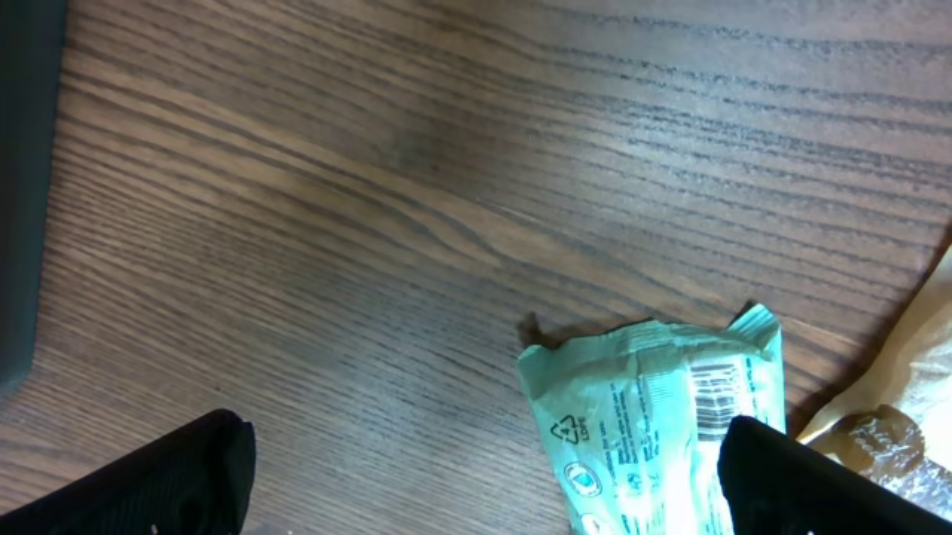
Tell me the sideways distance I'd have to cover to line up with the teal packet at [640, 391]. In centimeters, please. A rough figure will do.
5 cm right.

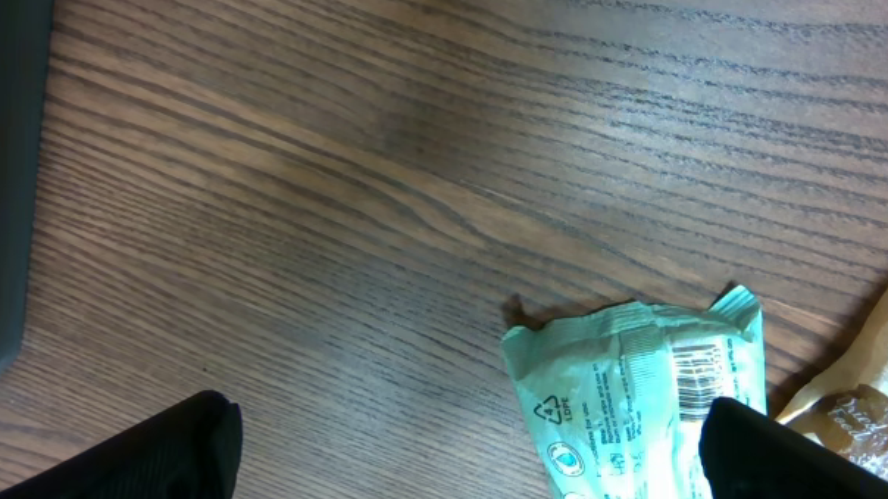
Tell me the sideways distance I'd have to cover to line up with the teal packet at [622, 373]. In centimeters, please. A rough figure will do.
5 cm right.

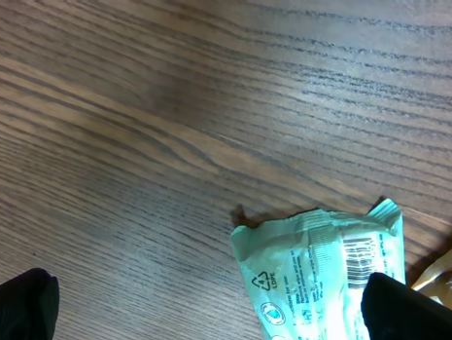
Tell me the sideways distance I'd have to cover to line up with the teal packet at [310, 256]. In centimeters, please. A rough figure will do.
5 cm right.

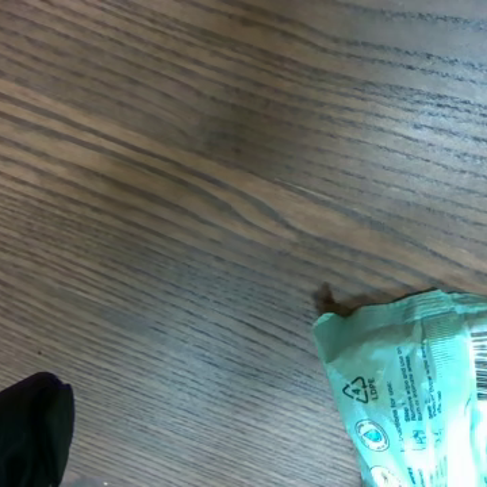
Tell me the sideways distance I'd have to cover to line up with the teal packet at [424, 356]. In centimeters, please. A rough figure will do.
5 cm right.

